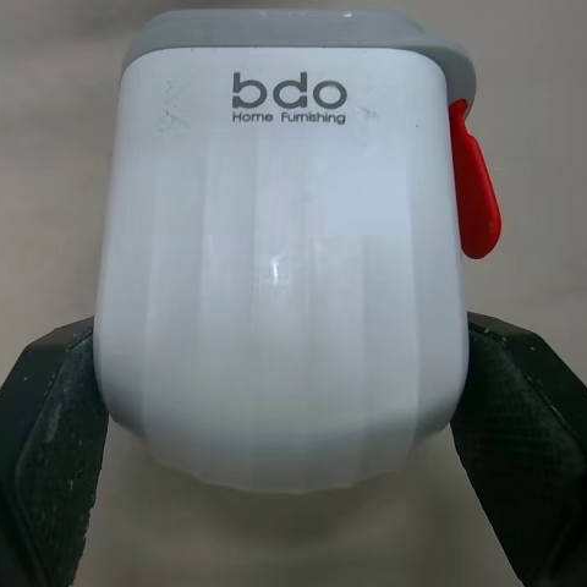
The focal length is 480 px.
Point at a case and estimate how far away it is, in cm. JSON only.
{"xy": [280, 270], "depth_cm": 7.2}
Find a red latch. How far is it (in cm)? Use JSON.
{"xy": [473, 184], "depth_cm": 9.2}
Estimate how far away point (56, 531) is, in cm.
6.5
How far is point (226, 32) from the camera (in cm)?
8.6
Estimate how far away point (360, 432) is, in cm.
6.7
